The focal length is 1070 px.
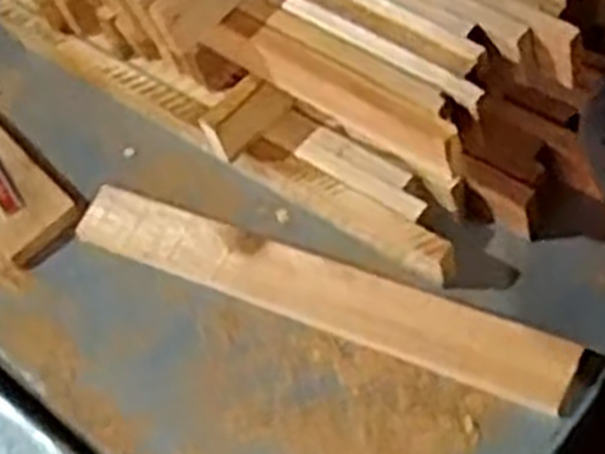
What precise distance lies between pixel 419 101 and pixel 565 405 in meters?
0.22

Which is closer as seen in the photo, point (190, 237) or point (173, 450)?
point (173, 450)

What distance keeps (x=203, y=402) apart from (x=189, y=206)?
16.1cm

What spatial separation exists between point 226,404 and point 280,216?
0.15m

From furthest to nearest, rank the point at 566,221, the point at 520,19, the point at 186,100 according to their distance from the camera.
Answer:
the point at 186,100, the point at 566,221, the point at 520,19

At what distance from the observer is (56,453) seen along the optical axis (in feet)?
2.48

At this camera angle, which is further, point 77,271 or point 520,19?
point 77,271

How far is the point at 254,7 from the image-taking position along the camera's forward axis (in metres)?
0.77

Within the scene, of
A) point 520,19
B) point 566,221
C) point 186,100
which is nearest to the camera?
point 520,19

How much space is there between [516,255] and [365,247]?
0.11 m

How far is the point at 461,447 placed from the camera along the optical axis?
2.318ft

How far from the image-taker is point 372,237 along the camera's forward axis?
2.588ft

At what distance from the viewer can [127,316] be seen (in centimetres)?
81.0

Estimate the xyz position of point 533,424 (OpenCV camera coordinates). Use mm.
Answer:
(149, 127, 701)

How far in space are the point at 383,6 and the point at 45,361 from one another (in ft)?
1.16

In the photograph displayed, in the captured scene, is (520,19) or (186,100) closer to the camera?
(520,19)

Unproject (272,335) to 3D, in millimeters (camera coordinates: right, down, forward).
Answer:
(-21, 77, 776)

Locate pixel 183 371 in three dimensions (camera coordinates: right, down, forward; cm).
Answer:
(-8.5, 10.2, 77.7)

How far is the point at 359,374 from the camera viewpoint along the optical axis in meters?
0.75

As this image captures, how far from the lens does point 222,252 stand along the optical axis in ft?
2.67

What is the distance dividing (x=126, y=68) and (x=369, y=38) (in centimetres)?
25.1

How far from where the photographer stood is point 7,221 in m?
0.87

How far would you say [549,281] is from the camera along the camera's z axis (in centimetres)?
75.7
